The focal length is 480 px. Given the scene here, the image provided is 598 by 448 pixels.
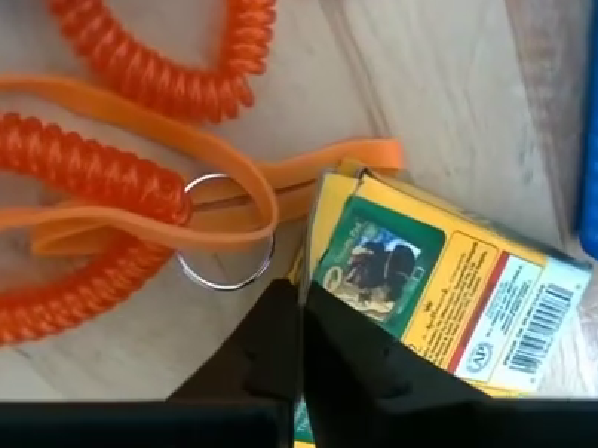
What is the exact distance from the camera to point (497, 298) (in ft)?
0.41

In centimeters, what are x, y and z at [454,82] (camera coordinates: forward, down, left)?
(12.4, -3.6, -3.9)

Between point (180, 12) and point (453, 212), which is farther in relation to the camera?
point (453, 212)

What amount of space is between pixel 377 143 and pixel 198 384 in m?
0.07

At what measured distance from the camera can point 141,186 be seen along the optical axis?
86 millimetres

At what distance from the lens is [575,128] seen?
149 millimetres

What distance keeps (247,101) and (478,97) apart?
66 mm

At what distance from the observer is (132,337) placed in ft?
0.34

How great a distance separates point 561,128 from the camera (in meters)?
0.15

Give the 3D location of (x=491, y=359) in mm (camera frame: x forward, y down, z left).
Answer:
(130, 35, -49)

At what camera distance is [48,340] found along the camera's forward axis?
9.5cm

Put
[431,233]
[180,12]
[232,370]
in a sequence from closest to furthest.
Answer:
[232,370]
[180,12]
[431,233]

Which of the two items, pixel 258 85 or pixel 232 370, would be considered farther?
pixel 258 85

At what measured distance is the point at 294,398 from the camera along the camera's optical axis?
63mm

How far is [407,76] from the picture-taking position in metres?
0.12

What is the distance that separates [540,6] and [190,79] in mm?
97

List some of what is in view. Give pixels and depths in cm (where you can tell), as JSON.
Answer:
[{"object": "green label", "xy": [423, 275], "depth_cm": 11.6}, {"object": "metal ring", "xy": [192, 275]}, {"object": "tan rubber band", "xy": [25, 97]}]

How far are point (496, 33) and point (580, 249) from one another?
0.08 metres
